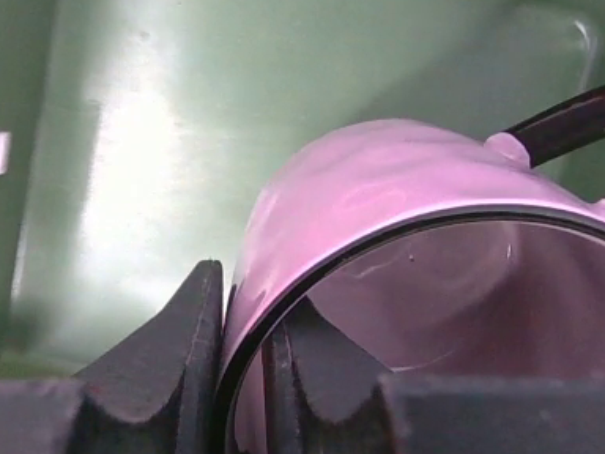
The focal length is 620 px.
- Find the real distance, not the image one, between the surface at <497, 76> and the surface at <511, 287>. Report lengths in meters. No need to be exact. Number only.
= 0.10
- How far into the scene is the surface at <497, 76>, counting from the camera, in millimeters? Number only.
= 227
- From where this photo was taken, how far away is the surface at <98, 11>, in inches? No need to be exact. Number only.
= 9
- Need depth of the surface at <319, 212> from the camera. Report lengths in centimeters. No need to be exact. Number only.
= 12
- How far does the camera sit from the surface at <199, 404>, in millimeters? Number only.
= 85
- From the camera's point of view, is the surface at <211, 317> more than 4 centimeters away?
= yes
